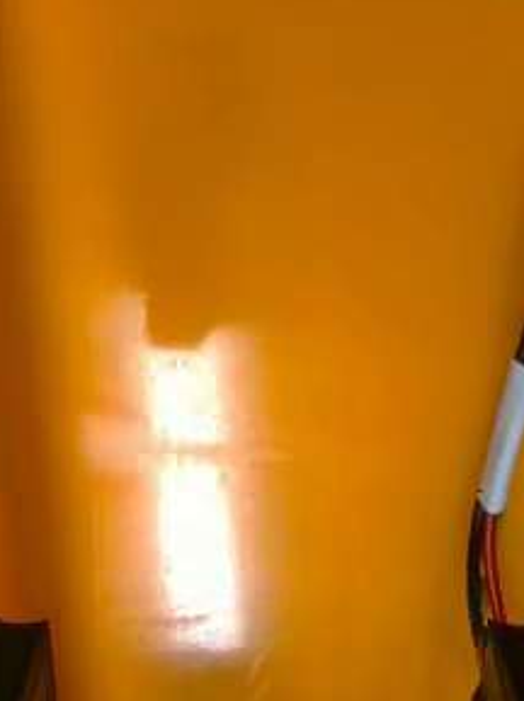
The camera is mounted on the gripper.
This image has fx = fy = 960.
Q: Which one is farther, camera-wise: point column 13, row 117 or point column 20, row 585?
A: Point column 20, row 585.
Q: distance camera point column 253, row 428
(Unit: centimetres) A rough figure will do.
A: 15 cm.
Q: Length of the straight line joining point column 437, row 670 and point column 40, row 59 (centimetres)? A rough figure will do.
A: 11 cm.
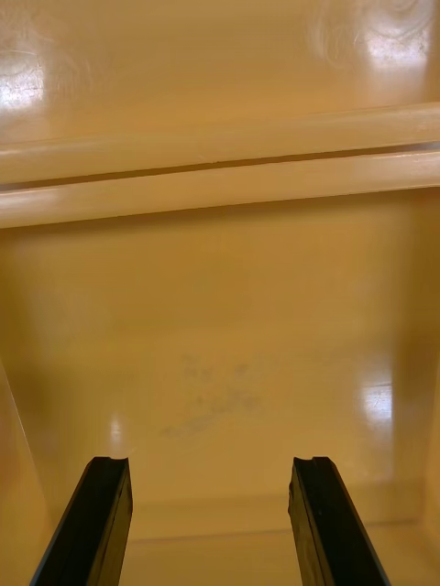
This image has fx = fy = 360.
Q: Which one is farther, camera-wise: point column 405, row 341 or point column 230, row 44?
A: Point column 405, row 341.
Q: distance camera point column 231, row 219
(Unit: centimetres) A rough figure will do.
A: 22 cm.
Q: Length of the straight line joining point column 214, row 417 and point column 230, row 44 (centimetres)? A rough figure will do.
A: 23 cm.
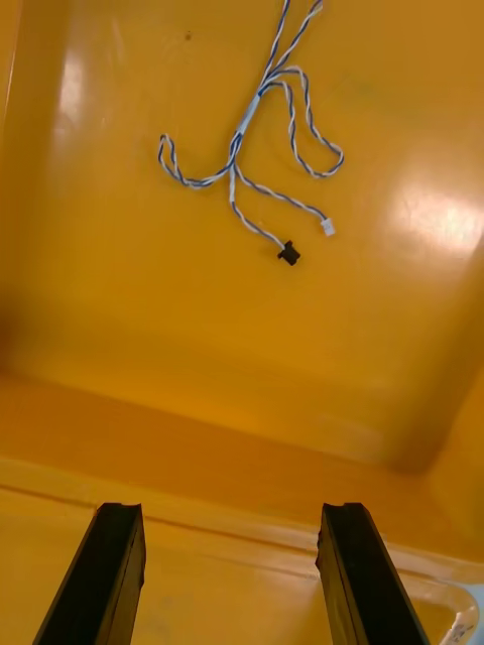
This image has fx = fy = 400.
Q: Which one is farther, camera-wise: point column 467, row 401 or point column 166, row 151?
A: Point column 467, row 401.
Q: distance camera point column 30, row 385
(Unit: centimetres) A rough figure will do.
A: 23 cm.
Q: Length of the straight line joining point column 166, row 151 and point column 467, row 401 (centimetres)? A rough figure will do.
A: 24 cm.
